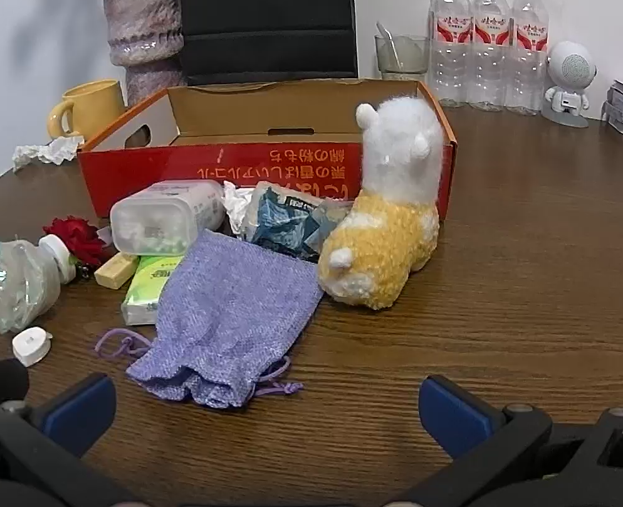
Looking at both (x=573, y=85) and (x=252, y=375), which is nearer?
(x=252, y=375)

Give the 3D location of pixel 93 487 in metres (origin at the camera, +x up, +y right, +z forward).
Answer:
(-0.035, -0.032, 0.057)

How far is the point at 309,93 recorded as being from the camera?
0.56 metres

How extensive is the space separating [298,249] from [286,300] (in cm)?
5.1

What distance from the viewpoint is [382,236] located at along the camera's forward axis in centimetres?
27.7

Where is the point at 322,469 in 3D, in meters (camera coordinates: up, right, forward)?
(-0.103, 0.007, 0.208)

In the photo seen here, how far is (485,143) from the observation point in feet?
1.87

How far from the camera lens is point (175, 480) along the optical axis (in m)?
0.20

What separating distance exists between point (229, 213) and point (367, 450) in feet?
0.71

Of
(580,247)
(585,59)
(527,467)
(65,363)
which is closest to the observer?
(527,467)

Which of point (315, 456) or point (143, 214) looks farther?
point (143, 214)

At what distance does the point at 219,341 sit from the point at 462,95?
0.62m

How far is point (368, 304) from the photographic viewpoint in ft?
0.94

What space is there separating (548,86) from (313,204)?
563 millimetres

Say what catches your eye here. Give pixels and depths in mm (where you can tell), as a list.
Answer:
- crumpled clear bag [8,283]
- purple drawstring pouch [230,311]: 281 mm
- yellow-and-white plush alpaca [387,236]: 278 mm
- small white cap [31,346]: 263 mm
- open red cardboard box [268,170]: 378 mm

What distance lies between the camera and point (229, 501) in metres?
0.19

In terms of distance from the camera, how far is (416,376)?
0.26 metres

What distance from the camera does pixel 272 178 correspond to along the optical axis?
38.2cm
